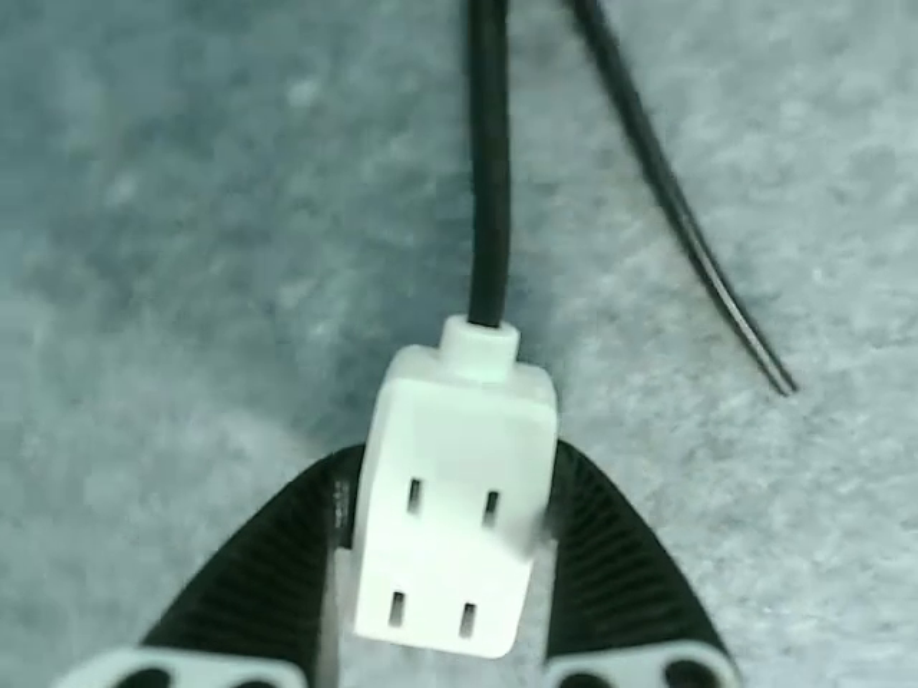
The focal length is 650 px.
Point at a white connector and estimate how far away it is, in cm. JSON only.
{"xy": [464, 433], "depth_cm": 9.6}
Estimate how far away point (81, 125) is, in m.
0.096
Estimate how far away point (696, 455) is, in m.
0.121
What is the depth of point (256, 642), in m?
0.079
